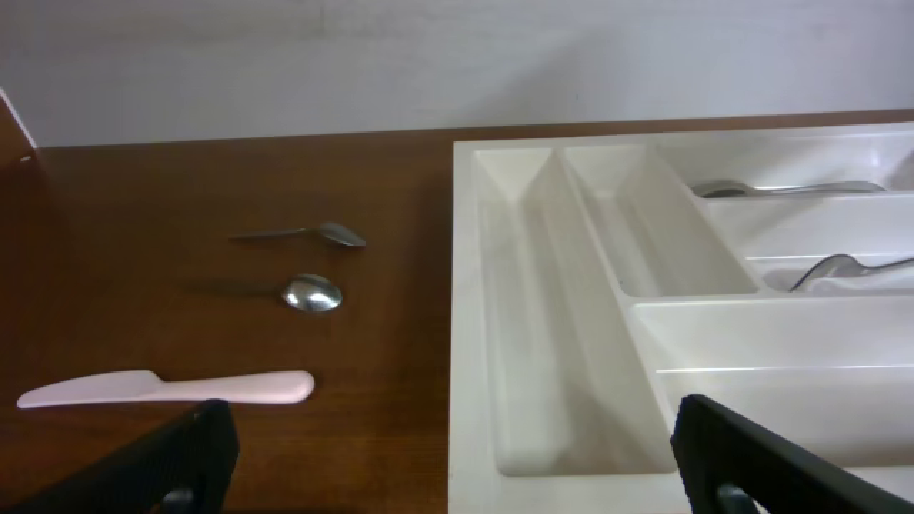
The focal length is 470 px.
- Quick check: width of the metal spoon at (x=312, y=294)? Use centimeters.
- 2.6 centimeters
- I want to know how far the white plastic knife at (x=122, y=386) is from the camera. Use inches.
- 11.0 inches
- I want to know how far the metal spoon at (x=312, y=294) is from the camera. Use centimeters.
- 32.7 centimeters
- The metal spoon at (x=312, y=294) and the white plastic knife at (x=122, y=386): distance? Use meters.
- 0.124 meters
